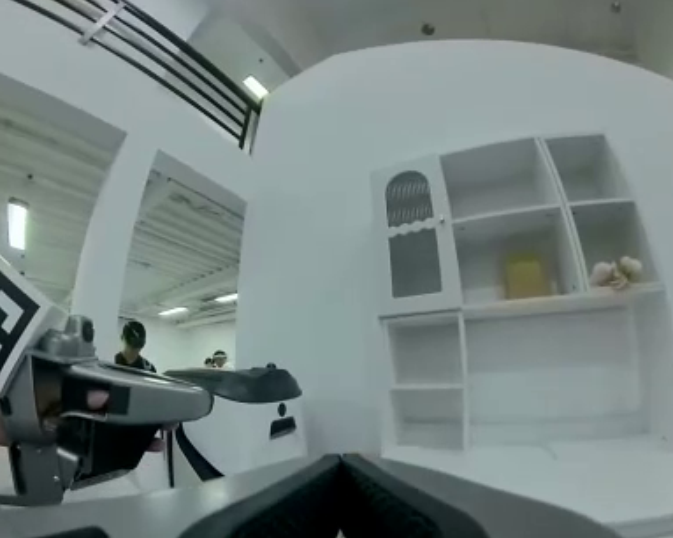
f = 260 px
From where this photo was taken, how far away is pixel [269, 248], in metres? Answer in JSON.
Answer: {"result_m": 1.82}
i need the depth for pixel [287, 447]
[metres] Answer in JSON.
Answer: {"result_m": 0.89}
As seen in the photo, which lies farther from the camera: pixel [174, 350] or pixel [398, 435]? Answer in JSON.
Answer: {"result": "pixel [174, 350]"}
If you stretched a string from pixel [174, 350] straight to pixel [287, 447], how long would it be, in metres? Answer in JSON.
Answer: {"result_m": 5.71}
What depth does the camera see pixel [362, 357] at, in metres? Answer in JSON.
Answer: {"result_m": 1.20}
